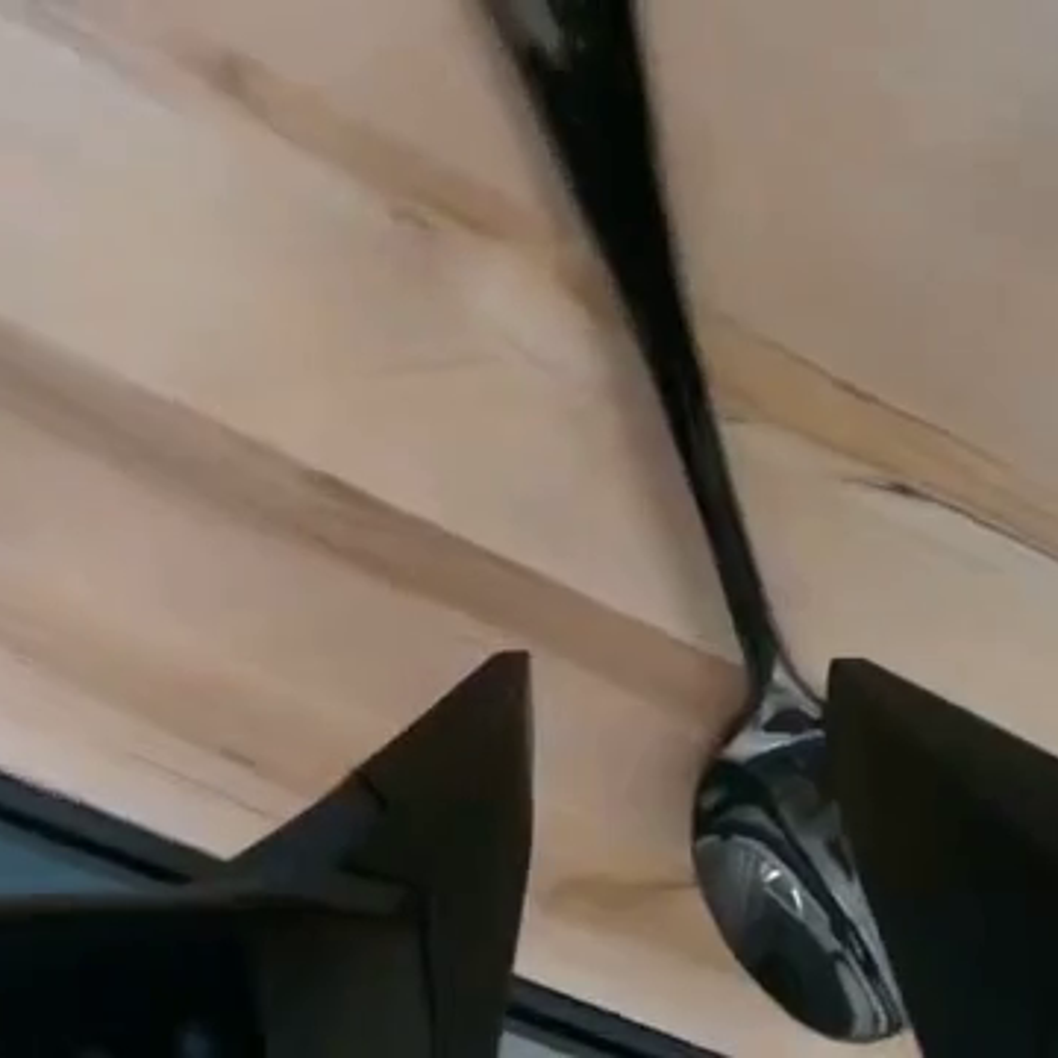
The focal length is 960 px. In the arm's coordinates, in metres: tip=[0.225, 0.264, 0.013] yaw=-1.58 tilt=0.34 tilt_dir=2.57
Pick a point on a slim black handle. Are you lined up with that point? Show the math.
Slim black handle: pixel (574, 48)
Going straight down, the gripper lands at: (723, 577)
Gap right in the picture ≈ -0.019 m
Gap up in the picture ≈ 0.063 m
Picture right, in the arm's axes = (cos(yaw), sin(yaw)) = (cos(-1.58), sin(-1.58)) = (-0.009, -1.000)
Picture up, in the arm's axes = (-sin(yaw), cos(yaw)) = (1.000, -0.009)
Move = gap right · picture right + gap up · picture up = -0.019 · (-0.009, -1.000) + 0.063 · (1.000, -0.009) = (0.063, 0.018) m
Goal = tip + move = (0.225, 0.264) + (0.063, 0.018) = (0.288, 0.282) m
Length of the move = √(0.063² + 0.018²) = 0.066 m
Lined up (within 0.02 m)? 0.066 ≥ 0.02, so no
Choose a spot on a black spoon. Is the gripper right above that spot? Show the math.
Black spoon: pixel (783, 891)
Going straight down, the gripper lands at: (723, 577)
Gap right in the picture ≈ 0.013 m
Gap up in the picture ≈ -0.048 m
Picture right, in the arm's axes = (cos(yaw), sin(yaw)) = (cos(-1.58), sin(-1.58)) = (-0.009, -1.000)
Picture up, in the arm's axes = (-sin(yaw), cos(yaw)) = (1.000, -0.009)
Move = gap right · picture right + gap up · picture up = 0.013 · (-0.009, -1.000) + (-0.048) · (1.000, -0.009) = (-0.048, -0.013) m
Goal = tip + move = (0.225, 0.264) + (-0.048, -0.013) = (0.177, 0.251) m
Length of the move = √((-0.048)² + (-0.013)²) = 0.050 m
Lined up (within 0.02 m)? 0.050 ≥ 0.02, so no
